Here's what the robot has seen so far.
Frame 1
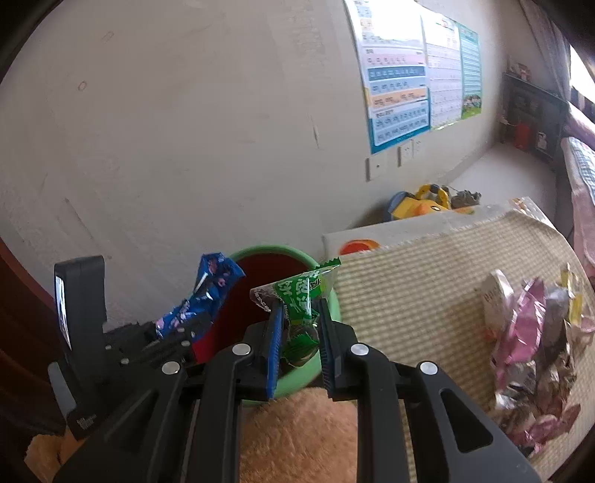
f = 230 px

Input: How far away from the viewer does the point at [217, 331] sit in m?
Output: 0.384
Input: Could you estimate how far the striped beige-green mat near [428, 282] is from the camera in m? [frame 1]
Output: 0.283
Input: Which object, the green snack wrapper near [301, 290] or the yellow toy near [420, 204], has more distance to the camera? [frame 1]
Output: yellow toy
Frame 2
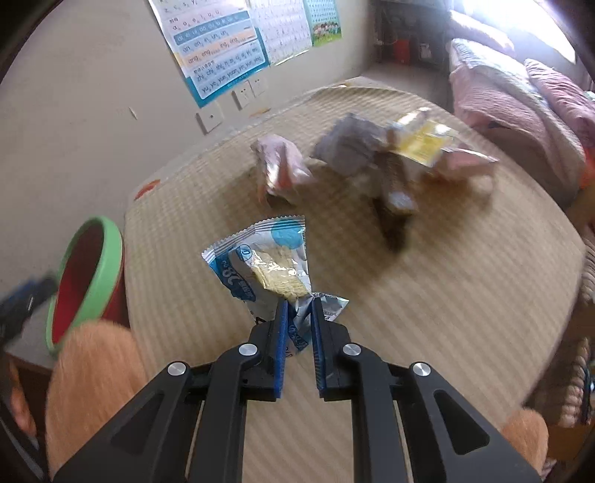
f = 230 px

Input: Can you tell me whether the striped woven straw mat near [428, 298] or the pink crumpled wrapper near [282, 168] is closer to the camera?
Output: striped woven straw mat
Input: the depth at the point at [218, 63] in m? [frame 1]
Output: 0.313
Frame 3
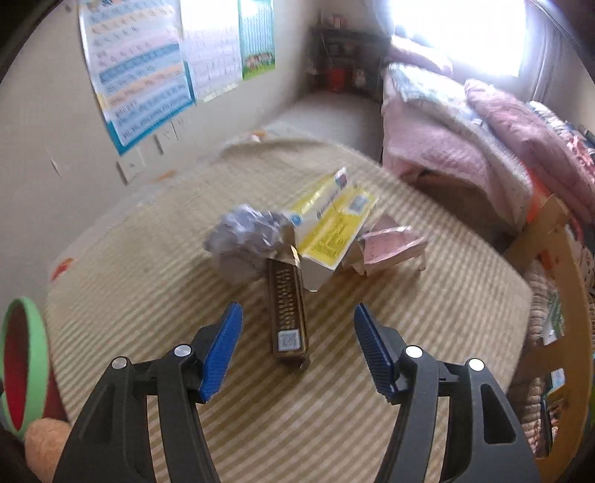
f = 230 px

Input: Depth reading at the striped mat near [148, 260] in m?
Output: 0.217
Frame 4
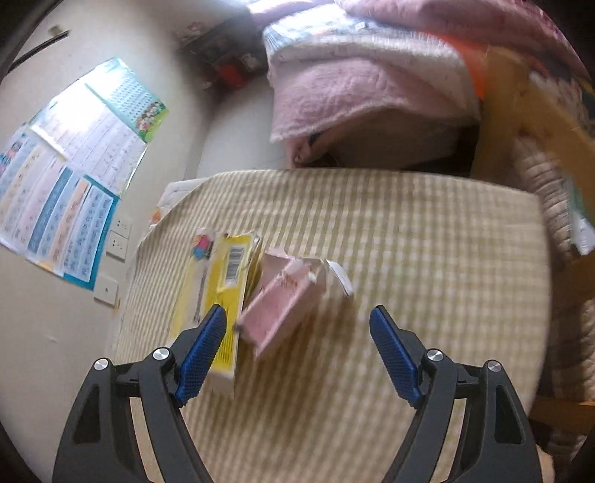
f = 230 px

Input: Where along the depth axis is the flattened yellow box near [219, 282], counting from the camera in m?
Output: 0.178
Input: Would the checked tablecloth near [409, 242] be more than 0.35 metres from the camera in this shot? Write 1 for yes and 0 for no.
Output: 0
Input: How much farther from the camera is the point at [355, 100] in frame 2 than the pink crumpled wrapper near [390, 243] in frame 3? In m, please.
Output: 0.126
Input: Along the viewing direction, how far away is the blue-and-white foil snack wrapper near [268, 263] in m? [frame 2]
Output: 0.132
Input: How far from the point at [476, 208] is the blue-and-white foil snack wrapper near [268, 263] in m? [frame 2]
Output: 0.212
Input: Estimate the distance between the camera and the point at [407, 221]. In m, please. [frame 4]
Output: 0.168
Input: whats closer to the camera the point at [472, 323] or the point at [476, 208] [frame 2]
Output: point at [472, 323]
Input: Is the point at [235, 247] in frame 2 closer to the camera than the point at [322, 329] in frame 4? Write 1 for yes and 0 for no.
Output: 1
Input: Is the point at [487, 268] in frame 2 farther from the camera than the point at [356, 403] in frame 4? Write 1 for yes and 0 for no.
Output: 1
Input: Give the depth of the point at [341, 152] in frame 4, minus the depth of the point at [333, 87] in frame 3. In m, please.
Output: -1.582
